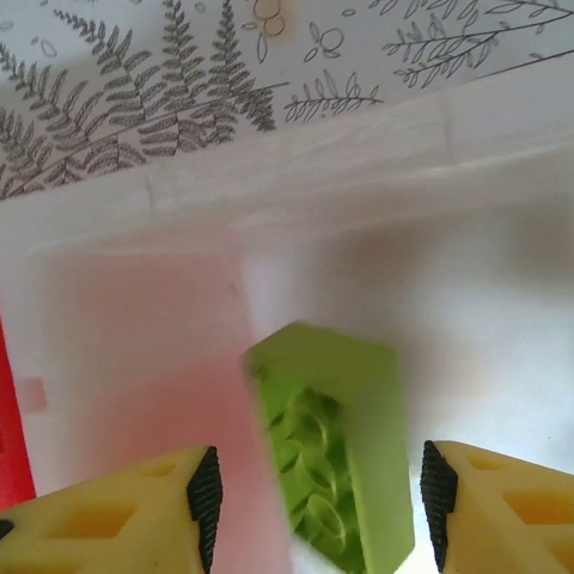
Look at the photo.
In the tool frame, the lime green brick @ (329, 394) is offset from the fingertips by 0.2 centimetres right, 1.0 centimetres up and 1.0 centimetres forward.
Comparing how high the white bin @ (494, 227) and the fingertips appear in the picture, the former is higher.
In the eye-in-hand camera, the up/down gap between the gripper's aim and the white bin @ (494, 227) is 3.2 centimetres up.
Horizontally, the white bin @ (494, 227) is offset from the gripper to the right.
